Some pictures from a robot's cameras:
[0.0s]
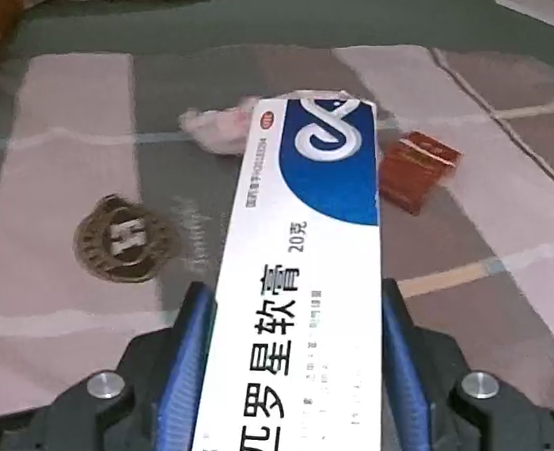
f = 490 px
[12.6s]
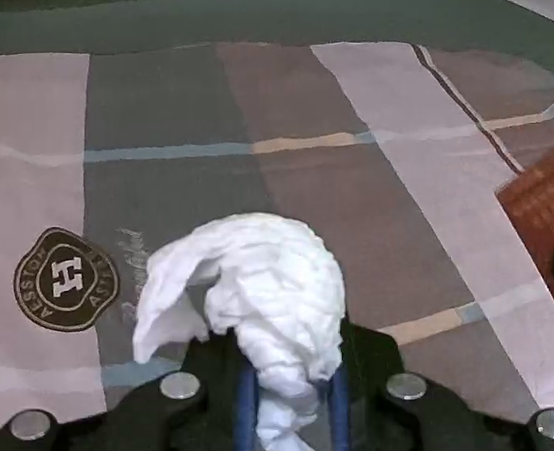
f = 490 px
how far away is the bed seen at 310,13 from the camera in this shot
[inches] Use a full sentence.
The depth of the bed seen at 310,13 is 26.4 inches.
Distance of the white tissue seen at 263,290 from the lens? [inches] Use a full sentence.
Measured from the camera, the white tissue seen at 263,290 is 3.9 inches away.
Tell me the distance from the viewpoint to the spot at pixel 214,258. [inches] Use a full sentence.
From the viewpoint of this photo, the spot at pixel 214,258 is 4.3 inches away.
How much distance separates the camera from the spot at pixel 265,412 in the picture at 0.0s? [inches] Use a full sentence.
From the lens, the spot at pixel 265,412 in the picture at 0.0s is about 4.0 inches away.
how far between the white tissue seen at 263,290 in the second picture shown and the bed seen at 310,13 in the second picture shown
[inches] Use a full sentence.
In the real scene, the white tissue seen at 263,290 in the second picture shown and the bed seen at 310,13 in the second picture shown are separated by 26.0 inches, point to point.
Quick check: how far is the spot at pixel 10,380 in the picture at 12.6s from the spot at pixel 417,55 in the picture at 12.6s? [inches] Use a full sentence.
The actual distance between the spot at pixel 10,380 in the picture at 12.6s and the spot at pixel 417,55 in the picture at 12.6s is close to 23.5 inches.
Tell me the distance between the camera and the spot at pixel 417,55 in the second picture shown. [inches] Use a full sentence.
The spot at pixel 417,55 in the second picture shown lies at roughly 24.1 inches from the camera.
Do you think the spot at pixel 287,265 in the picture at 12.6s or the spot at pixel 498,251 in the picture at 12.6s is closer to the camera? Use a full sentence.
In the depth comparison of the spot at pixel 287,265 in the picture at 12.6s and the spot at pixel 498,251 in the picture at 12.6s, the closer one is the spot at pixel 287,265 in the picture at 12.6s.
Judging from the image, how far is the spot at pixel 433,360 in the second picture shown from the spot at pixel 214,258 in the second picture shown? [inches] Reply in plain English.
Straight-line distance, the spot at pixel 433,360 in the second picture shown to the spot at pixel 214,258 in the second picture shown: 9.8 inches.
